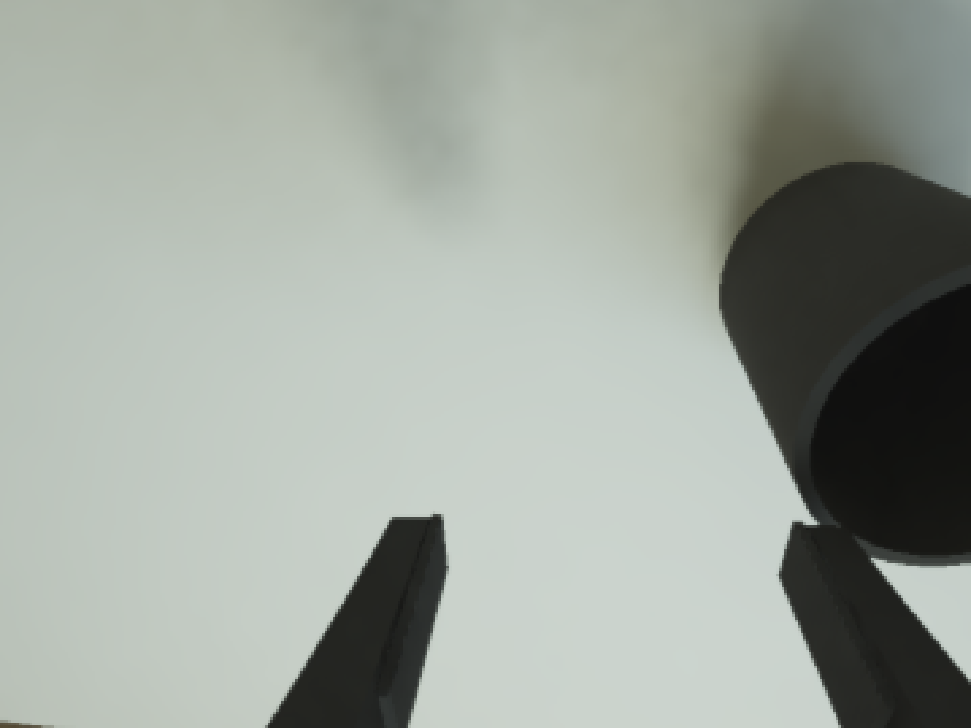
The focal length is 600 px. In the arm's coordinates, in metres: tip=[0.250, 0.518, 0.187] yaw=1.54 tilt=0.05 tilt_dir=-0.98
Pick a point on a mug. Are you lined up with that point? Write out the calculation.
Mug: pixel (961, 377)
Where the gripper would land: (609, 348)
Offset right in the picture ≈ 0.090 m
Offset up in the picture ≈ 0.011 m (as if seen from straight overhead; perspective puts the point's pixel below the landing spot)
Picture right, in the arm's axes = (cos(yaw), sin(yaw)) = (cos(1.54), sin(1.54)) = (0.031, 1.000)
Picture up, in the arm's axes = (-sin(yaw), cos(yaw)) = (-1.000, 0.031)
Move = offset right * picture right + offset up * picture up = 0.090 * (0.031, 1.000) + 0.011 * (-1.000, 0.031) = (-0.008, 0.090) m
Goal = tip + move = (0.250, 0.518) + (-0.008, 0.090) = (0.242, 0.608) m
Distance to move = sqrt((-0.008)^2 + 0.090^2) = 0.090 m
Lined up (within 0.02 m)? 0.090 >= 0.02, so no
